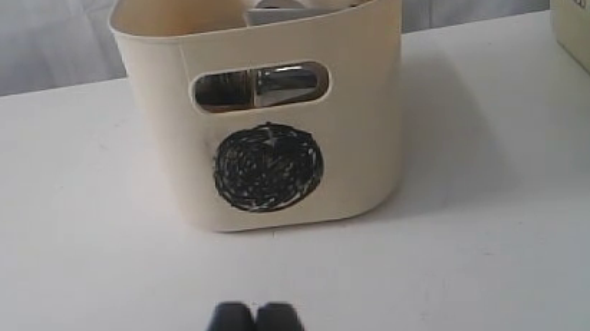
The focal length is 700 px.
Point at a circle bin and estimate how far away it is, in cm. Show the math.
Position in the image: (249, 162)
Endpoints: (134, 97), (398, 56)
Size in the image = √((398 - 134)² + (97 - 56)²) = 267 px
True size ≈ 15.5 cm
Distance from the camera = focal length · true size / size in the image = 700 · 15.5 / 267 = 40.6 cm
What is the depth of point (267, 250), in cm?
44.2
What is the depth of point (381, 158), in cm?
43.4
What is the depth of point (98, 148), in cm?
60.4
